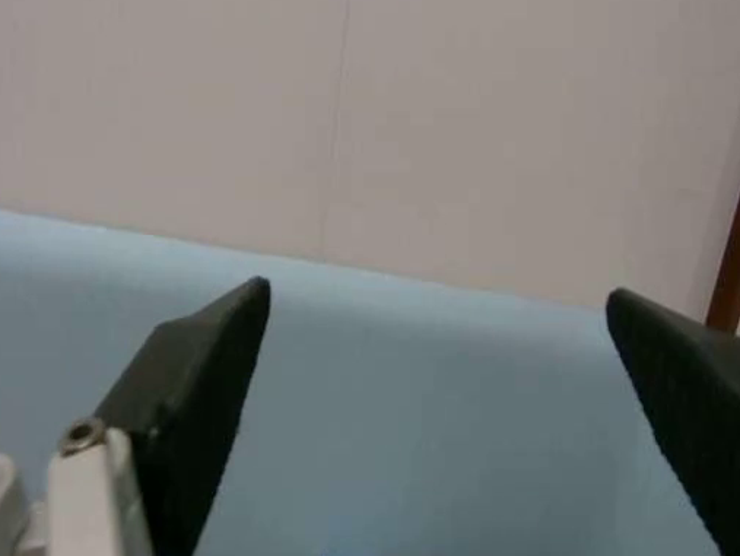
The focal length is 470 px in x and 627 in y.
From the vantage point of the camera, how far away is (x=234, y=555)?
0.701 m

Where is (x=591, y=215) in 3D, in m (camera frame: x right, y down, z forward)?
(0.366, -0.077, 0.766)

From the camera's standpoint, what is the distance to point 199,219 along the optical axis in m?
0.683

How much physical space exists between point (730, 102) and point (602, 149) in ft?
0.765

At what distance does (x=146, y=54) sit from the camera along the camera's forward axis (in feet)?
2.135

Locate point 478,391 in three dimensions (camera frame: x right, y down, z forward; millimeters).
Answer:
(165, 131, 711)

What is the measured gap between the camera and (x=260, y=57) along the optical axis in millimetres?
675

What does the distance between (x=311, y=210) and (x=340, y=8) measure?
0.715 feet

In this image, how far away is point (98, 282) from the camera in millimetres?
621

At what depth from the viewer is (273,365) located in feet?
2.158

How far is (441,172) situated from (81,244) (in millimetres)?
500

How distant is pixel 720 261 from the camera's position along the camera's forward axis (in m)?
0.801

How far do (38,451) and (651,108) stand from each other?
3.218 ft

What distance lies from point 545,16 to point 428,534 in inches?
24.68

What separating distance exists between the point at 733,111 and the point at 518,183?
383 mm

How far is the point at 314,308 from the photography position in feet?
2.172

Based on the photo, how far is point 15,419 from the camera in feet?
2.066

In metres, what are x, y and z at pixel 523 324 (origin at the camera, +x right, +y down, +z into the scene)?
(0.241, 0.055, 0.729)
